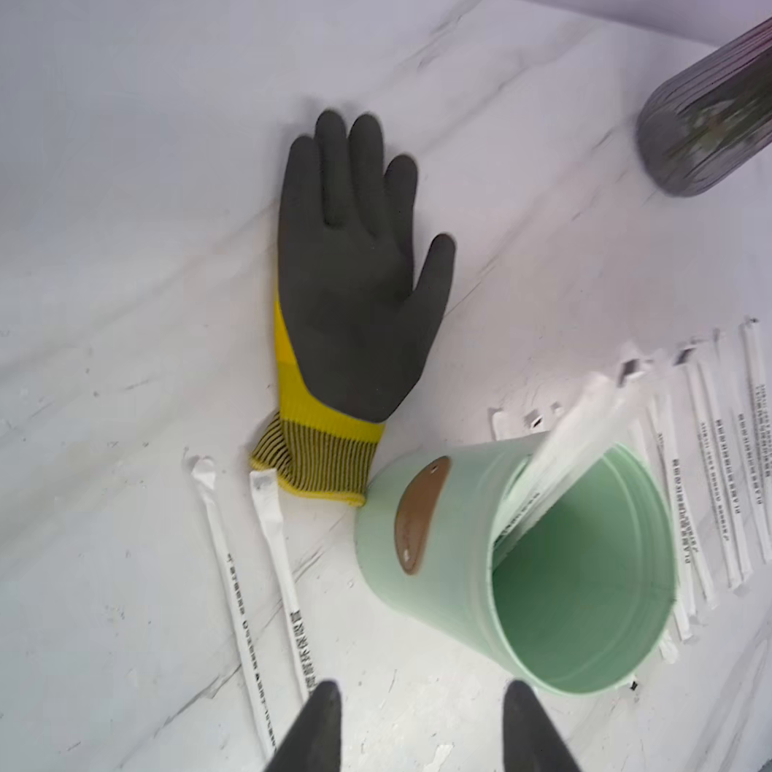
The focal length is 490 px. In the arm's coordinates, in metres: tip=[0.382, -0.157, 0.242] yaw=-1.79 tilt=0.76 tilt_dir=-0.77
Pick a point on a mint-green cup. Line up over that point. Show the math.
Mint-green cup: at (564, 613)
Spot straight below the gripper: (264, 576)
Gap right in the image ~ 0.145 m
Gap up in the image ~ -0.016 m
Image right, in the arm's axes = (cos(yaw), sin(yaw)) = (cos(-1.79), sin(-1.79)) = (-0.217, -0.976)
Image up, in the arm's axes = (-sin(yaw), cos(yaw)) = (0.976, -0.217)
Move = gap right * image right + gap up * image up = 0.145 * (-0.217, -0.976) + (-0.016) * (0.976, -0.217) = (-0.047, -0.138) m
New position = tip + move = (0.382, -0.157) + (-0.047, -0.138) = (0.335, -0.295) m
Length of the move = sqrt((-0.047)**2 + (-0.138)**2) = 0.146 m
Lined up to begin with (within 0.02 m)? 0.146 >= 0.02, so no
